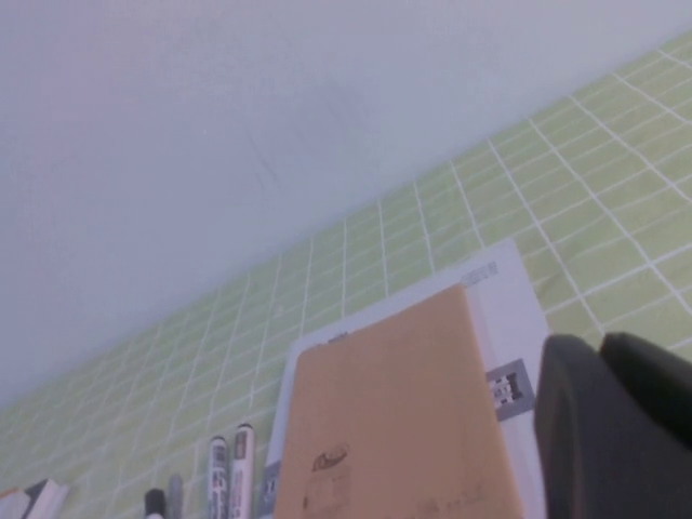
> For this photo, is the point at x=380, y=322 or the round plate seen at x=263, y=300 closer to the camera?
I can't see the round plate here.
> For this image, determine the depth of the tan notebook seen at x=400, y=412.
Approximately 40.1 cm
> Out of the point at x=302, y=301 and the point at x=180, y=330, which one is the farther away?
The point at x=180, y=330
